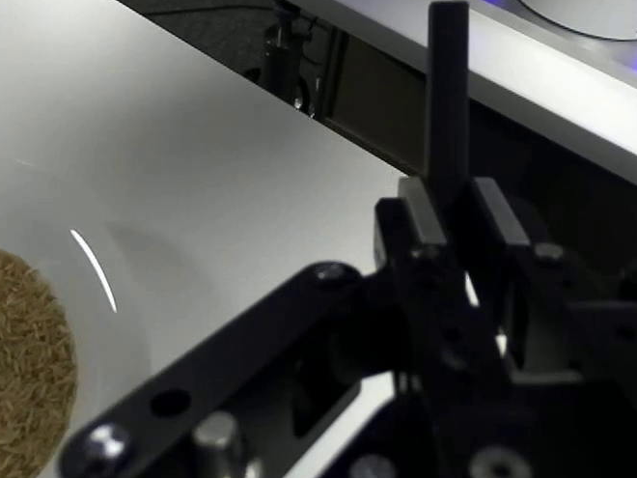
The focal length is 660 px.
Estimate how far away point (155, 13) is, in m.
1.845
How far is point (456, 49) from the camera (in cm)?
16.7
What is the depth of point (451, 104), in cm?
16.7
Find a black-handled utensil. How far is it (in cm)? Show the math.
Position in the image: (447, 84)
Edges: (446, 0), (446, 213)
Size in pixels = 213 - 0 = 213 px
Physical size ~ 5.4 cm
Depth = focal length * physical size / size in pixels = 660 * 5.4 / 213 = 16.7 cm
